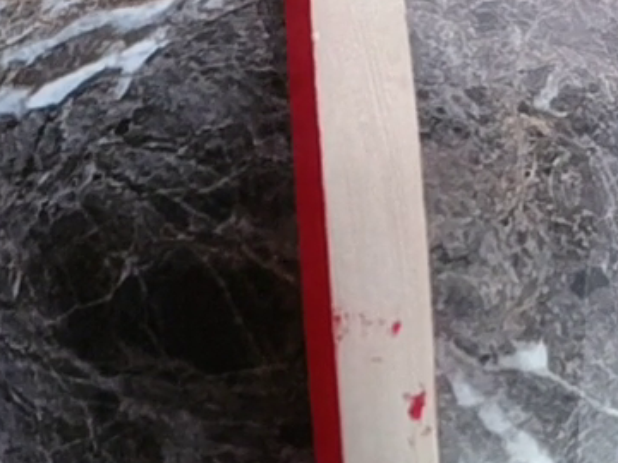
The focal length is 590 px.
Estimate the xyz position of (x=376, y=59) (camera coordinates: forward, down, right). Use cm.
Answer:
(8.7, -2.6, 1.0)

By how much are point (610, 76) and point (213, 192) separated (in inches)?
3.61

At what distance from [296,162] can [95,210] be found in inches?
1.40

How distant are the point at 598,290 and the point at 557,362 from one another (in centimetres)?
1.8

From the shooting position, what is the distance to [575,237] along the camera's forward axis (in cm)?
11.4

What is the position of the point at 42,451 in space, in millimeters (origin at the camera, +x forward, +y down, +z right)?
(90, 37, -47)

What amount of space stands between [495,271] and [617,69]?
0.059m

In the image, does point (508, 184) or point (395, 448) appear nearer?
point (395, 448)

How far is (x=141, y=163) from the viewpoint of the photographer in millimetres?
98

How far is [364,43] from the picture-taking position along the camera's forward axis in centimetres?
8.7

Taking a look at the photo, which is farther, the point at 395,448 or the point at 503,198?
the point at 503,198

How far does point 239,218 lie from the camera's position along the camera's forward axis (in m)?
0.101

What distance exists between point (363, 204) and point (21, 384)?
0.065m

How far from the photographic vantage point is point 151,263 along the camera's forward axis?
0.097 m

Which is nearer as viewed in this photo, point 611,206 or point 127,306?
point 127,306

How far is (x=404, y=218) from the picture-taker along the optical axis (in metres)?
0.085

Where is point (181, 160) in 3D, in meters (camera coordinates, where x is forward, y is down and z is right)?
(0.099, -0.012, -0.022)

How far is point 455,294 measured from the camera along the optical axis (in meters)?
0.107

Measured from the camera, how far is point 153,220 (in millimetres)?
98

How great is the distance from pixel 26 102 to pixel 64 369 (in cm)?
4.7

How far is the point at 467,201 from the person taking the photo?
109 millimetres
